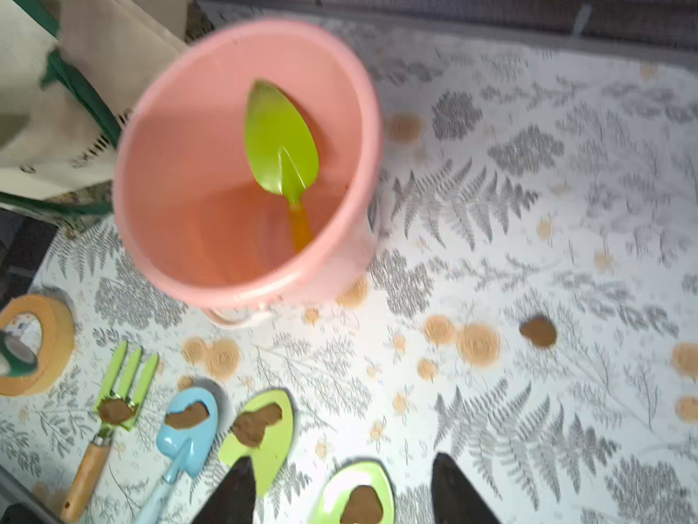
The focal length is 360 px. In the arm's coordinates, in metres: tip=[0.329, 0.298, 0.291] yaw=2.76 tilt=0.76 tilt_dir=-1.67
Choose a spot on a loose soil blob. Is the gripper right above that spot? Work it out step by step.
Loose soil blob: at (538, 332)
Going straight down, the gripper lands at: (412, 402)
Offset right in the picture ~ 0.122 m
Offset up in the picture ~ 0.063 m
Picture right, in the arm's axes = (cos(yaw), sin(yaw)) = (cos(2.76), sin(2.76)) = (-0.928, 0.372)
Picture up, in the arm's axes = (-sin(yaw), cos(yaw)) = (-0.372, -0.928)
Move = offset right * picture right + offset up * picture up = 0.122 * (-0.928, 0.372) + 0.063 * (-0.372, -0.928) = (-0.137, -0.013) m
Target = tip + move = (0.329, 0.298) + (-0.137, -0.013) = (0.192, 0.285) m
Length of the move = sqrt((-0.137)**2 + (-0.013)**2) = 0.138 m
Lined up (within 0.02 m)? 0.138 >= 0.02, so no
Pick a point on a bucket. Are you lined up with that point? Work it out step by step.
Bucket: at (158, 145)
Going straight down, the gripper lands at: (412, 402)
Offset right in the picture ~ -0.202 m
Offset up in the picture ~ 0.205 m
Picture right, in the arm's axes = (cos(yaw), sin(yaw)) = (cos(2.76), sin(2.76)) = (-0.928, 0.372)
Picture up, in the arm's axes = (-sin(yaw), cos(yaw)) = (-0.372, -0.928)
Move = offset right * picture right + offset up * picture up = -0.202 * (-0.928, 0.372) + 0.205 * (-0.372, -0.928) = (0.111, -0.265) m
Target = tip + move = (0.329, 0.298) + (0.111, -0.265) = (0.440, 0.033) m
Length of the move = sqrt(0.111**2 + (-0.265)**2) = 0.287 m
Lined up (within 0.02 m)? 0.287 >= 0.02, so no
